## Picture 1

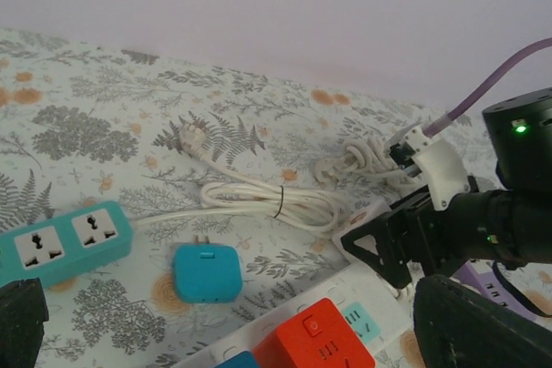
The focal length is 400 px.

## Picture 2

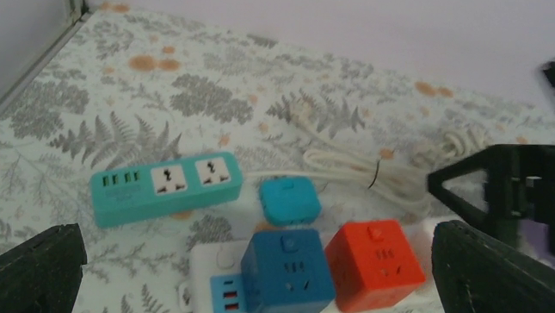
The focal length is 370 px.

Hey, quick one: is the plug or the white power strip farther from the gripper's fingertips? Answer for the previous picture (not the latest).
The white power strip
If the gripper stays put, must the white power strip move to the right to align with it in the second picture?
Yes
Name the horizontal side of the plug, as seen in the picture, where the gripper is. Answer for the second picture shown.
Left
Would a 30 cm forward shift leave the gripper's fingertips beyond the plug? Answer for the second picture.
Yes
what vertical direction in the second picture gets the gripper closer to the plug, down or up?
Down
